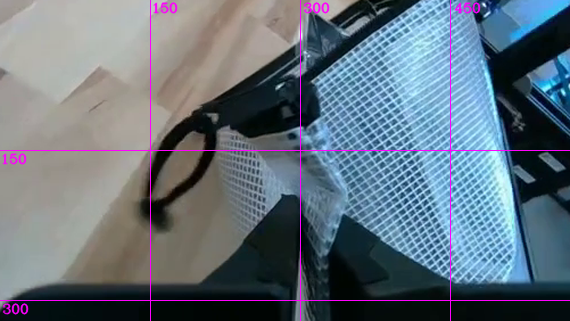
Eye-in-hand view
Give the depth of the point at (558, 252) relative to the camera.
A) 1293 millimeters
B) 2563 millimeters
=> B
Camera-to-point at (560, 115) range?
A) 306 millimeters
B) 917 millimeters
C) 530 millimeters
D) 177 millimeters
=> C
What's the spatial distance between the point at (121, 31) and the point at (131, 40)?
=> 7 millimeters.
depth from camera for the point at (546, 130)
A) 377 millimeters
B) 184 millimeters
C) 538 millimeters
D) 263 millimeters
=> C
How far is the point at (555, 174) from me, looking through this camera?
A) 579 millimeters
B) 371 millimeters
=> A
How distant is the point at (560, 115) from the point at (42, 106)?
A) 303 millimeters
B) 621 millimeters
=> B
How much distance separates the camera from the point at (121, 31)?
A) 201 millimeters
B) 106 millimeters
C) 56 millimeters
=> A
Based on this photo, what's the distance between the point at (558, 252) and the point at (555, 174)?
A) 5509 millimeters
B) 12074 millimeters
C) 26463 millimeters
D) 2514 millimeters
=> D
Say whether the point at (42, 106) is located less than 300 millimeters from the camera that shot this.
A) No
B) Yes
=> B
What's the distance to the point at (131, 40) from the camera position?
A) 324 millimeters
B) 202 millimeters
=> B
